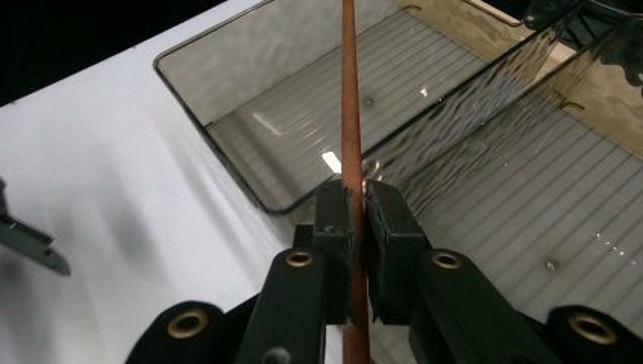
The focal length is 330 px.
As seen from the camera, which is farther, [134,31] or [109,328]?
[134,31]

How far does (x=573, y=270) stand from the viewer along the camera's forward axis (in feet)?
0.658

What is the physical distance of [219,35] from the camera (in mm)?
241

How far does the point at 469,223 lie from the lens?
222 millimetres

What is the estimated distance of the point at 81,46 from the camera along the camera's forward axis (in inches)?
15.18

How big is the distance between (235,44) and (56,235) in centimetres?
20.1

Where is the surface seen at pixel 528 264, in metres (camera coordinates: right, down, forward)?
(0.130, 0.052, 0.205)

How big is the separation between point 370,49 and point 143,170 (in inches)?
9.13

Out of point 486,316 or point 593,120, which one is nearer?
point 486,316

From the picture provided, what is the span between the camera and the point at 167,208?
0.253m

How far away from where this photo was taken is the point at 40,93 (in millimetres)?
334

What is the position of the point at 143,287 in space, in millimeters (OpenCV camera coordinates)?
(-122, 72, 224)

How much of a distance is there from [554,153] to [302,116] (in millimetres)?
196

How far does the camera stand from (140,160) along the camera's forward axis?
28.0 centimetres

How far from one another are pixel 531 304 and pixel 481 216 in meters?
0.060

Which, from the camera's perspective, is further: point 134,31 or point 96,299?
point 134,31

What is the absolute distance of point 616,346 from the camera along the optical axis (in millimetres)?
49
